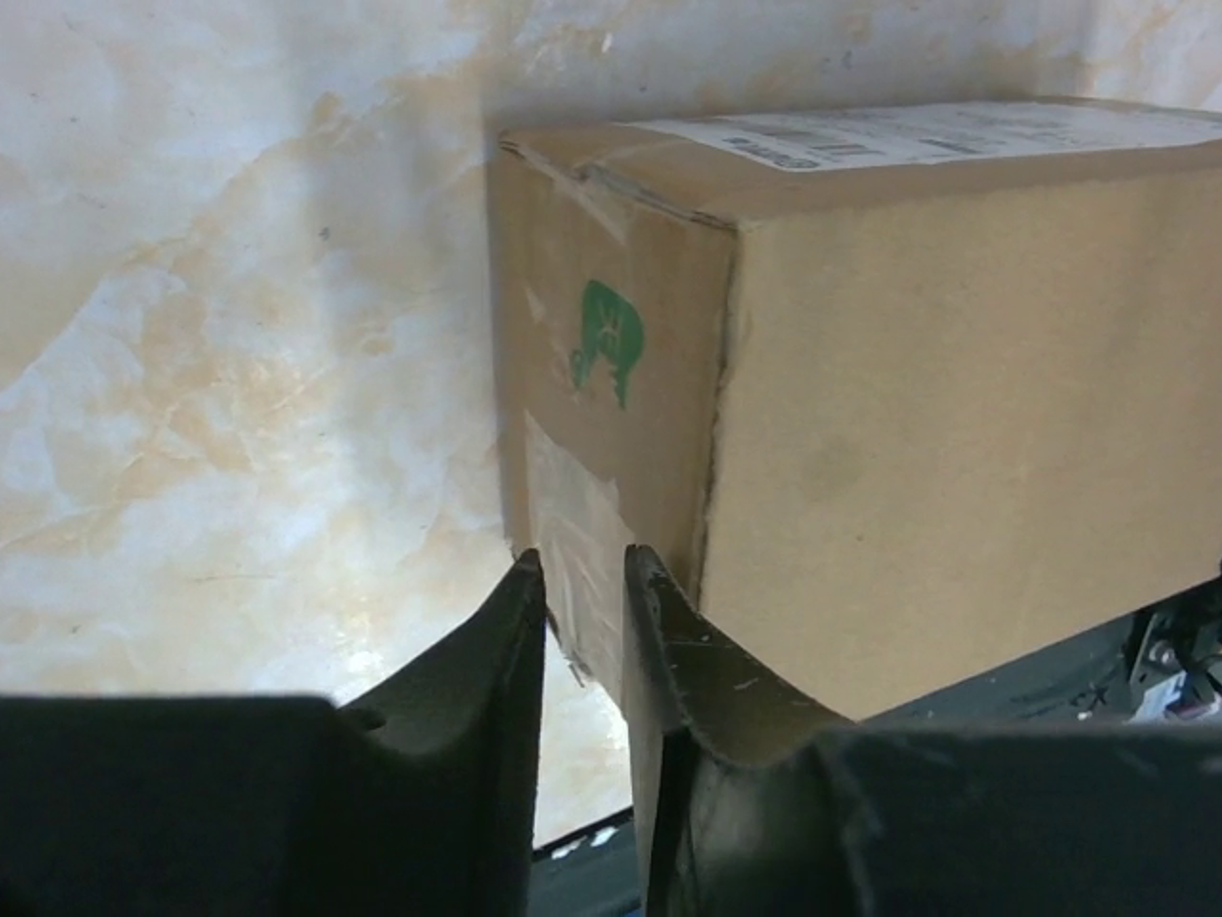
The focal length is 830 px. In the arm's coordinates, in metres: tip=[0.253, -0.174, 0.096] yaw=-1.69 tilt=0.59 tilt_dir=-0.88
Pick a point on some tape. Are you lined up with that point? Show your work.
Tape: at (575, 530)
Where the gripper would land: (457, 405)
Error right in the picture ≈ 0.015 m
Error up in the picture ≈ -0.017 m
Picture right, in the arm's axes = (cos(yaw), sin(yaw)) = (cos(-1.69), sin(-1.69)) = (-0.119, -0.993)
Picture up, in the arm's axes = (-sin(yaw), cos(yaw)) = (0.993, -0.119)
Move = error right × picture right + error up × picture up = 0.015 × (-0.119, -0.993) + (-0.017) × (0.993, -0.119) = (-0.019, -0.013) m
New position = tip + move = (0.253, -0.174) + (-0.019, -0.013) = (0.234, -0.187) m
Length of the move = √((-0.019)² + (-0.013)²) = 0.023 m
Lined up (within 0.02 m)? 0.023 ≥ 0.02, so no
